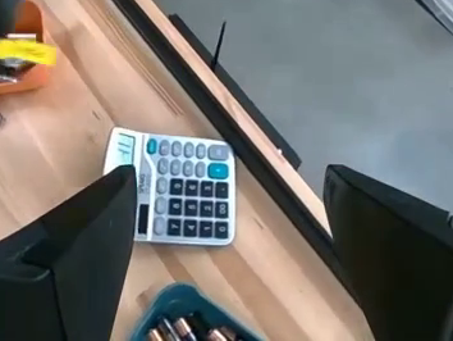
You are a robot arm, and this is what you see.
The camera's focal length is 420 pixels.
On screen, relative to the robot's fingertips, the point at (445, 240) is lower.
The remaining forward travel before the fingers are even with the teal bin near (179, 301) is 22.8 centimeters.
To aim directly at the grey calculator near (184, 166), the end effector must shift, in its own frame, down.
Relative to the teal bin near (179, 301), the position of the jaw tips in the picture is higher.
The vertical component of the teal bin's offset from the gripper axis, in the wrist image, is 27.0 centimeters down.
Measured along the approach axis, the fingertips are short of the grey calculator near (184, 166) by 32.1 centimeters.
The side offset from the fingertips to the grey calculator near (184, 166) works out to 2.5 centimeters to the left.
